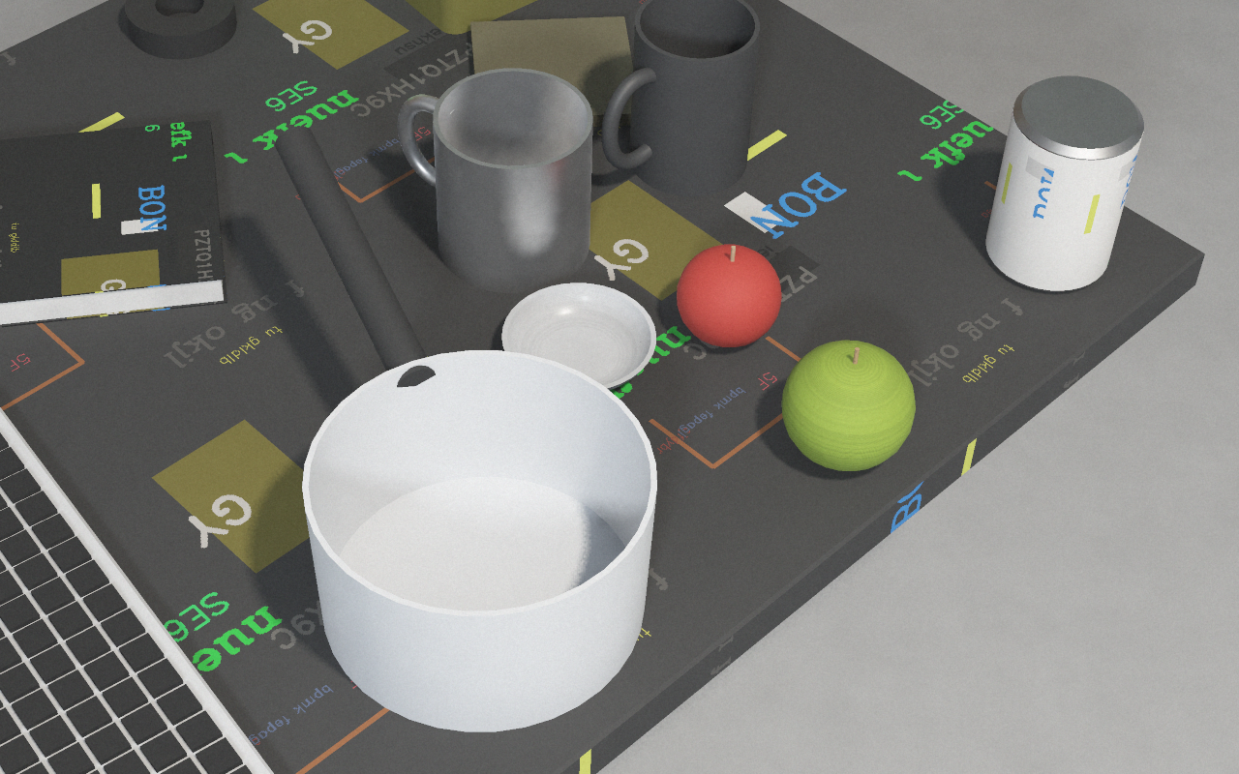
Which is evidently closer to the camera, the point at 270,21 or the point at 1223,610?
the point at 270,21

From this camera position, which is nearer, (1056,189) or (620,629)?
(620,629)

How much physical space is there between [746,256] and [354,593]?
0.332 metres

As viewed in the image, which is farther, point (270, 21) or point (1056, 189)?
point (270, 21)

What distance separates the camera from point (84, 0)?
245.8 centimetres

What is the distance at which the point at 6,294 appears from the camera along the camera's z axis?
46.93 inches

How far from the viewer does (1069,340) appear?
1220mm

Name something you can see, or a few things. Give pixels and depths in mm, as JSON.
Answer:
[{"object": "pot", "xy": [469, 512], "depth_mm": 1111}, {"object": "can", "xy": [1063, 183], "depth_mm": 1183}]

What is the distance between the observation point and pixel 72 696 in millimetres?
1007

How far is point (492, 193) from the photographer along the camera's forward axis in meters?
1.179

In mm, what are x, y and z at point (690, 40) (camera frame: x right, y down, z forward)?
(44, -215, 1300)

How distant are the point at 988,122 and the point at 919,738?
84.3 cm

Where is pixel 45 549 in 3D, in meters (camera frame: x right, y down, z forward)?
(-0.293, 0.083, 1.072)

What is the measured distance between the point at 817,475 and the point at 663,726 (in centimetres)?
68.0

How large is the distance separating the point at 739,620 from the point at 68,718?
1.095 ft

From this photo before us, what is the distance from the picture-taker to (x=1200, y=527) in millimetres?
1945

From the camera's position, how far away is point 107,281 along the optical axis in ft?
3.944

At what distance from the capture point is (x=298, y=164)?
112.5 cm
